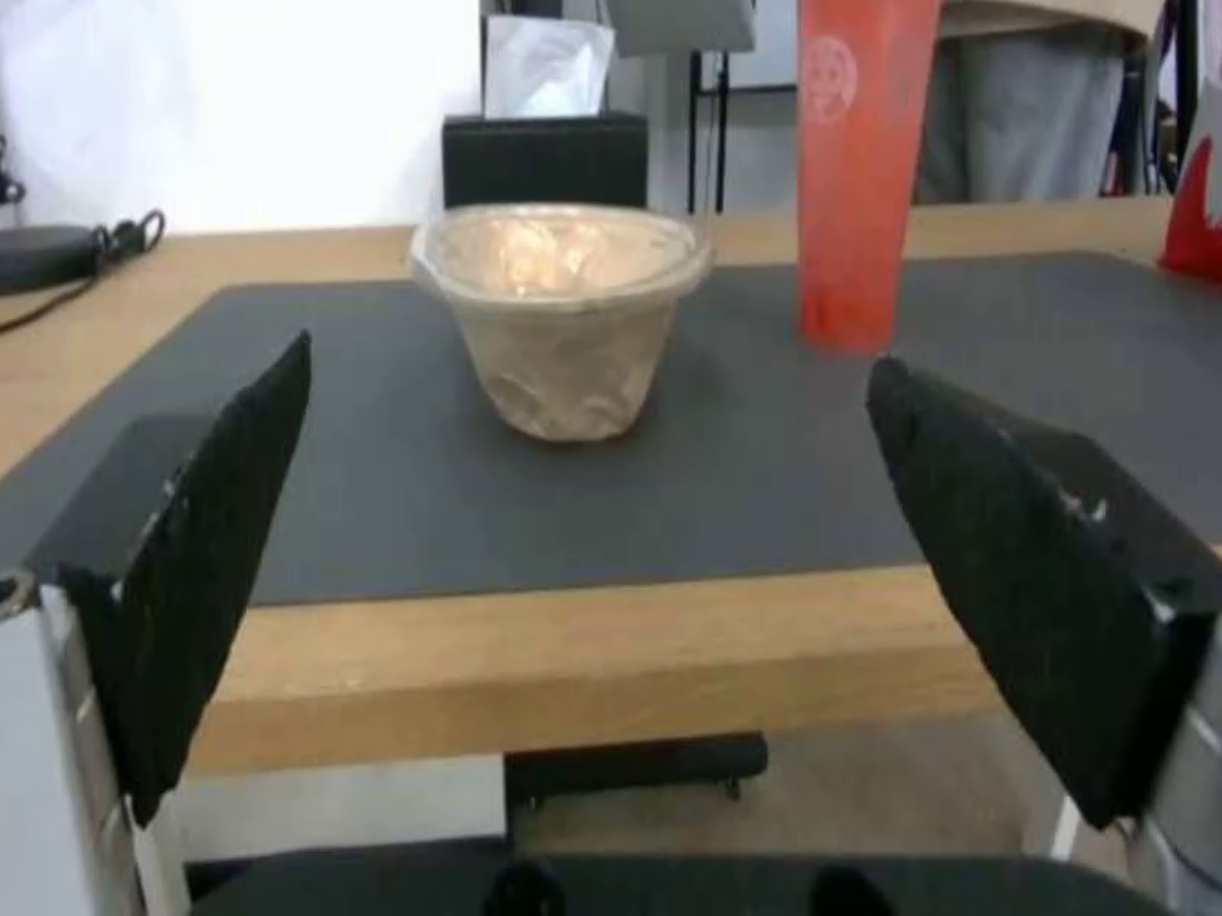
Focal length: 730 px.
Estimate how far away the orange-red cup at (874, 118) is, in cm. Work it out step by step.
Actual size ≈ 6.7 cm
Edges: (799, 106), (921, 126)
Apparent size = √((921 - 799)² + (126 - 106)²) = 124 px
Distance = focal length × actual size / apparent size = 730 × 6.7 / 124 = 39.4 cm
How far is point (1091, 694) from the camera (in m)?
0.082
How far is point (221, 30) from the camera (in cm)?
79.1
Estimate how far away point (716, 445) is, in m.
0.351
